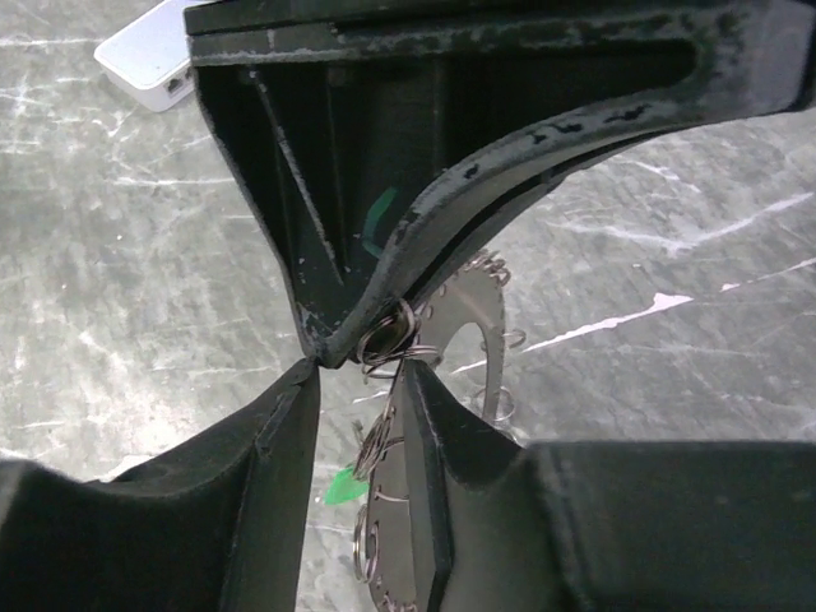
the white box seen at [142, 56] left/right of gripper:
Left
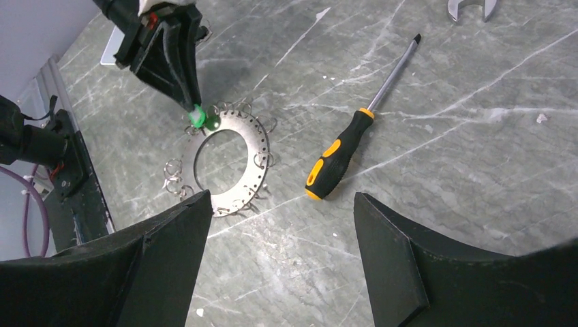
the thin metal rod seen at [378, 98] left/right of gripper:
Right
